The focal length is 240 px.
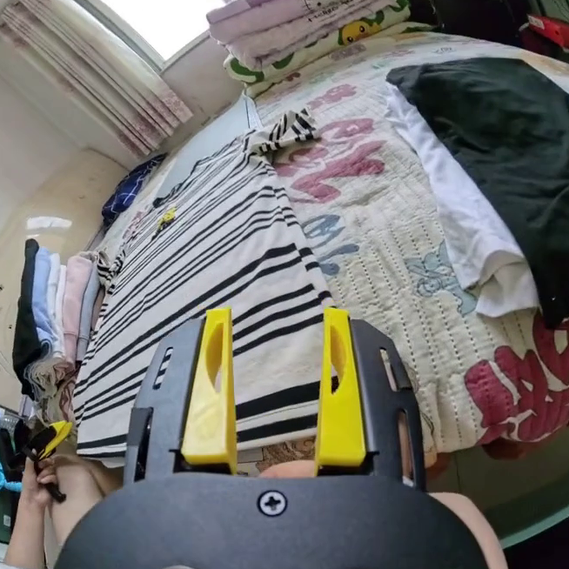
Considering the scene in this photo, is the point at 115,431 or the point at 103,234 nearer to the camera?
the point at 115,431

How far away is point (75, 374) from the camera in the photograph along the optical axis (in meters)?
0.615

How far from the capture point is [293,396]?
0.217 m

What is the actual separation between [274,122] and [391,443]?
0.967 m

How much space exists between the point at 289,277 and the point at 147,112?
8.568ft

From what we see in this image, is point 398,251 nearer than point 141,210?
Yes

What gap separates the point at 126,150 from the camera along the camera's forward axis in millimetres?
2092

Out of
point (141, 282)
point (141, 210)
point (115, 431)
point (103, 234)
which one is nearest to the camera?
point (115, 431)

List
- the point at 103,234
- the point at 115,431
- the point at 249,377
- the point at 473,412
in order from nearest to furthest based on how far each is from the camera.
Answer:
the point at 473,412 → the point at 249,377 → the point at 115,431 → the point at 103,234

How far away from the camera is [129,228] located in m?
1.176

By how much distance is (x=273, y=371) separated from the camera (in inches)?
9.51

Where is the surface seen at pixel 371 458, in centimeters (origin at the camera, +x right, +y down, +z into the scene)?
(2.5, 4.7, 5.3)

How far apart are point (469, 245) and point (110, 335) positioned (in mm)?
747

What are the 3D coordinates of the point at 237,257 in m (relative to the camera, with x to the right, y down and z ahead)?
(-0.073, -0.043, 0.382)

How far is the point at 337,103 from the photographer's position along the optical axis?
0.622m

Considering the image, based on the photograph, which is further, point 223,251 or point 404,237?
point 223,251

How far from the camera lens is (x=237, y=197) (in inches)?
20.09

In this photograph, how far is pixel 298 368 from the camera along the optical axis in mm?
233

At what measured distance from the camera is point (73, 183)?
1781mm

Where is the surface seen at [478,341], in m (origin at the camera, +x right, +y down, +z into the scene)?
(0.186, 0.048, 0.186)

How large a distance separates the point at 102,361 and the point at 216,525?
664mm

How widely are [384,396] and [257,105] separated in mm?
1509

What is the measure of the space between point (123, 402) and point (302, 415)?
364mm
